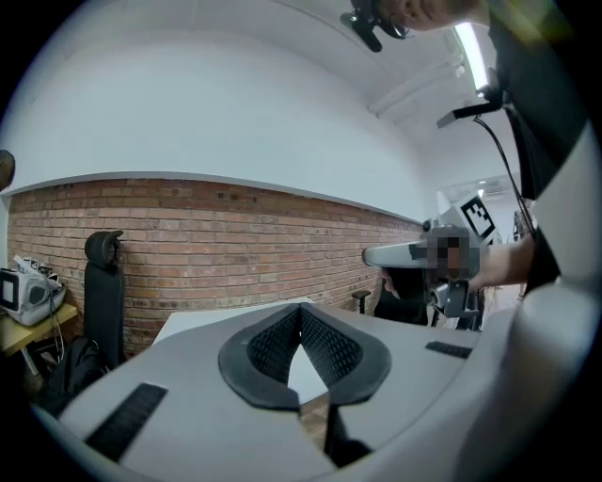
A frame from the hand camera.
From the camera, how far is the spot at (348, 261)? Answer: 1135 millimetres
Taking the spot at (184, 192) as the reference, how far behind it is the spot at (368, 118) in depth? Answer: 726 millimetres
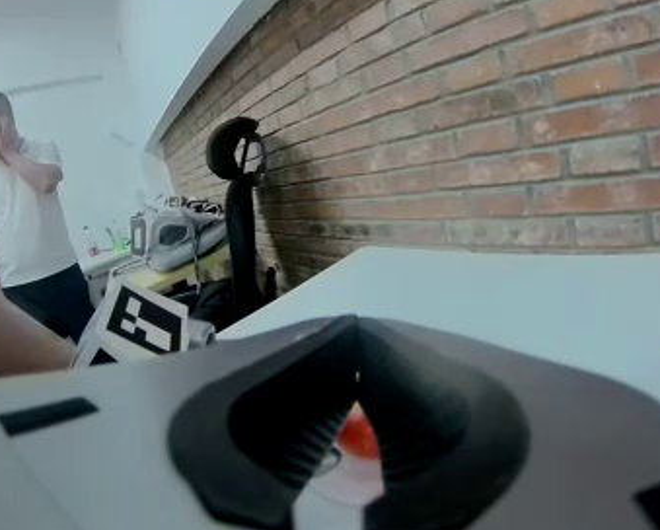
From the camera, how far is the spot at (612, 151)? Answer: 277 millimetres
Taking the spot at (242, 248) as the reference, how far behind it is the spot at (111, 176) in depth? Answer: 1169 millimetres
